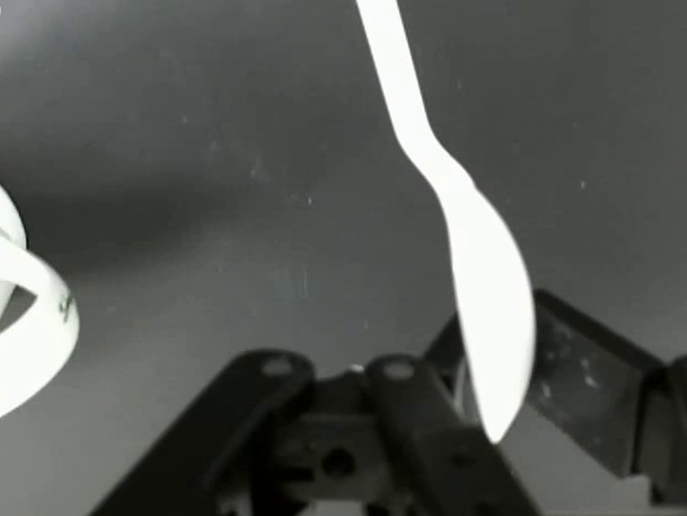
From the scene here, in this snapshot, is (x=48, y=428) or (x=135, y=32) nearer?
(x=135, y=32)

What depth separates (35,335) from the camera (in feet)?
0.569

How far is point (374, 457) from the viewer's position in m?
0.117

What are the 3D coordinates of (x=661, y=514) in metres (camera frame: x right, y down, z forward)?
(0.038, 0.031, 0.096)

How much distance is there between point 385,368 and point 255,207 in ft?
0.508

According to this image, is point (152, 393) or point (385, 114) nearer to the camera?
point (385, 114)

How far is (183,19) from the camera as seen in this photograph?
9.37 inches

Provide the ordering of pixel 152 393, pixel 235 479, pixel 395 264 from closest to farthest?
pixel 235 479
pixel 395 264
pixel 152 393

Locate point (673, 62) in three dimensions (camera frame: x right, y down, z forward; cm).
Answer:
(10.1, -6.0, 24.4)

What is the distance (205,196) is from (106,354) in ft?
0.262

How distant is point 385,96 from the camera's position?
245mm

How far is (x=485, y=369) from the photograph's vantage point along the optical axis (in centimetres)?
13.4

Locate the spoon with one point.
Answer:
[414, 130]

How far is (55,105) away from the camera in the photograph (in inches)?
9.94

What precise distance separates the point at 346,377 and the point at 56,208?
0.595 ft

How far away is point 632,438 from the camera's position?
10.4 cm

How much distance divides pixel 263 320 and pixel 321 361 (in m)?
0.029

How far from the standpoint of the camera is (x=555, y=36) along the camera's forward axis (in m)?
0.240
